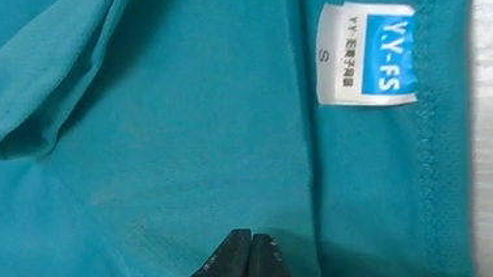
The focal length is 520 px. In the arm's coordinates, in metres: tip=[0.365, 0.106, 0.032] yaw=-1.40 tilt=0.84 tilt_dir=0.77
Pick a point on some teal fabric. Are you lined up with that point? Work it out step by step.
Teal fabric: pixel (83, 71)
Spot straight below the gripper: (287, 229)
Error right in the image ≈ -0.077 m
Error up in the image ≈ 0.050 m
Image right, in the arm's axes = (cos(yaw), sin(yaw)) = (cos(-1.40), sin(-1.40)) = (0.170, -0.985)
Image up, in the arm's axes = (-sin(yaw), cos(yaw)) = (0.985, 0.170)
Move = error right × image right + error up × image up = -0.077 × (0.170, -0.985) + 0.050 × (0.985, 0.170) = (0.036, 0.084) m
Goal = tip + move = (0.365, 0.106) + (0.036, 0.084) = (0.401, 0.190) m
Distance to move = √(0.036² + 0.084²) = 0.091 m
Lined up (within 0.02 m)? 0.091 ≥ 0.02, so no
